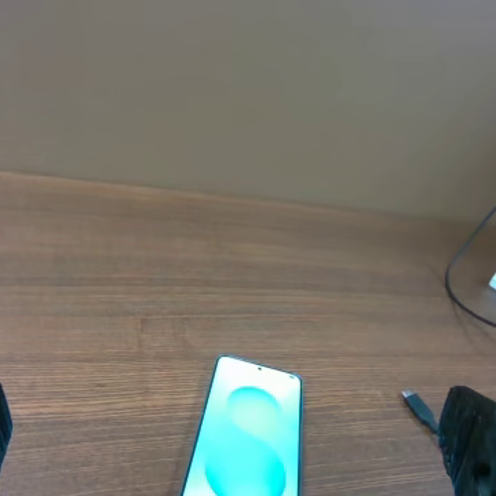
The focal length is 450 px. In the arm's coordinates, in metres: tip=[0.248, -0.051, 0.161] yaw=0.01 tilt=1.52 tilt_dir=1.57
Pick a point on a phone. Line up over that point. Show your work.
Phone: at (245, 462)
Going straight down, the gripper lands: below the image
Gap right in the image ~ 0.047 m
Gap up in the image ~ 0.111 m
Image right, in the arm's axes = (cos(yaw), sin(yaw)) = (cos(0.01), sin(0.01)) = (1.000, 0.010)
Image up, in the arm's axes = (-sin(yaw), cos(yaw)) = (-0.010, 1.000)
Move = gap right * image right + gap up * image up = 0.047 * (1.000, 0.010) + 0.111 * (-0.010, 1.000) = (0.046, 0.111) m
New position = tip + move = (0.248, -0.051) + (0.046, 0.111) = (0.294, 0.060) m
Distance to move = sqrt(0.046**2 + 0.111**2) = 0.120 m
Already lined up (within 0.02 m)? 0.120 >= 0.02, so no
